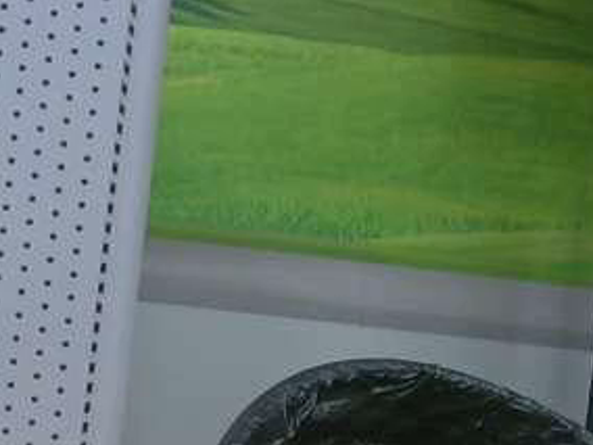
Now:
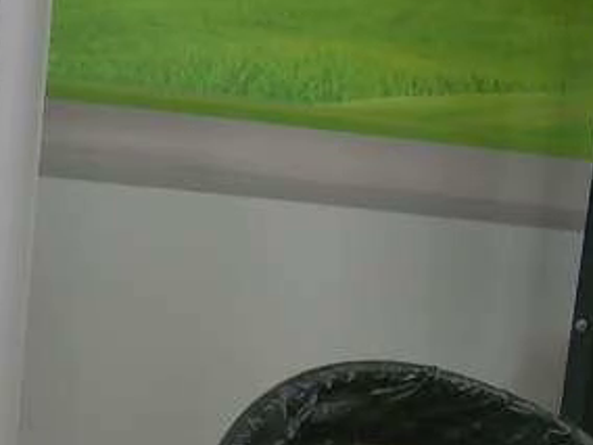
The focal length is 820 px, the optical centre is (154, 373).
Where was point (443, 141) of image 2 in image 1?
[470, 272]
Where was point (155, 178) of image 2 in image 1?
[219, 302]
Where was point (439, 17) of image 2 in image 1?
[466, 167]
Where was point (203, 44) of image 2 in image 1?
[262, 190]
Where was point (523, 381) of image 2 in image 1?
out of view
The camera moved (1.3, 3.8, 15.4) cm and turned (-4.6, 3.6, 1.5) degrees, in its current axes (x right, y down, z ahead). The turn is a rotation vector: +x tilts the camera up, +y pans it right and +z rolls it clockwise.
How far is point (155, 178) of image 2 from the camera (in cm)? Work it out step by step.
Same point in image 1: (219, 302)
Lens distortion: small
Corrected for the turn = (219, 302) rotated by (4.6, -3.6, -1.5) degrees = (165, 234)
Disparity in y = 234 - 178 = 56 px
Pixels from centre = 234 - 373 = -139 px
Depth = (focal length * move down - pixels from centre * move ahead) / disparity = (820 * 3.8 - (-139) * 15.4) / 56 = (3116 - (-2140.6)) / 56 = 5256.6 / 56 = 93.9 cm
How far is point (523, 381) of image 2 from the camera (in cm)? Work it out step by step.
Same point in image 1: out of view, so can't triangulate
Depth: about 99.5 cm
